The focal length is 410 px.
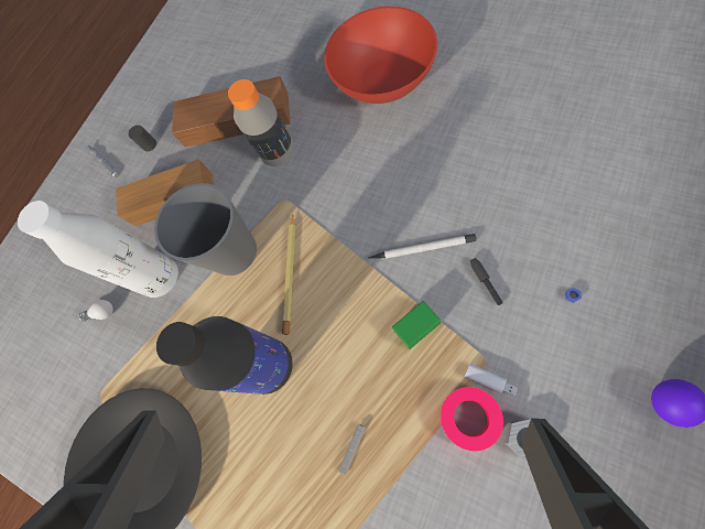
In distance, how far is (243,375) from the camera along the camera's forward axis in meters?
0.342

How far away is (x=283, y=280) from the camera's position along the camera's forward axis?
1.581ft

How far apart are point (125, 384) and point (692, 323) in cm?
59.7

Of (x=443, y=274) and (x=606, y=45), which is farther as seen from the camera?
(x=606, y=45)

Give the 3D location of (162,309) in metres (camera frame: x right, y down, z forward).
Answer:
(-0.230, 0.054, 0.500)

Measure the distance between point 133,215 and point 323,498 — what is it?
401 mm

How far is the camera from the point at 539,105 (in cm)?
49.8

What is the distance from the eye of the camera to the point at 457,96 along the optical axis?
52.3 centimetres

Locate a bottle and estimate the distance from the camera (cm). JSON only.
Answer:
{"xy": [226, 356], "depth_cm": 32.0}

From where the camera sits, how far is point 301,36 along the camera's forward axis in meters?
0.604

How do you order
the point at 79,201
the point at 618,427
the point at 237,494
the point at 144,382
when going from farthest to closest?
the point at 79,201 → the point at 144,382 → the point at 237,494 → the point at 618,427

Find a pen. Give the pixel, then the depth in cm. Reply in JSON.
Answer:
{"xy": [426, 246], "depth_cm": 45.7}

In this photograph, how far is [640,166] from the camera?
45.2 centimetres

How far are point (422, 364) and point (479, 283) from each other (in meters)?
0.106

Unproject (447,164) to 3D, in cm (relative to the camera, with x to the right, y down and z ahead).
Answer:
(11.4, -11.9, 49.4)

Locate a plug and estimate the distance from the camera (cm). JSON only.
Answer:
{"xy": [489, 379], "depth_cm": 39.9}

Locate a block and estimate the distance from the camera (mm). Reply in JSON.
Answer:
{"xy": [416, 324], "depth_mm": 414}

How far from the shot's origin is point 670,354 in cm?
38.9

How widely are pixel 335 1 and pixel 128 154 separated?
0.377m

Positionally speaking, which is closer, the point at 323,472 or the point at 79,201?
the point at 323,472

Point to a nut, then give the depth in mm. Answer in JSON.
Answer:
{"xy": [512, 436], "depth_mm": 375}

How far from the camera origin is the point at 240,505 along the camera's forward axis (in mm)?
411
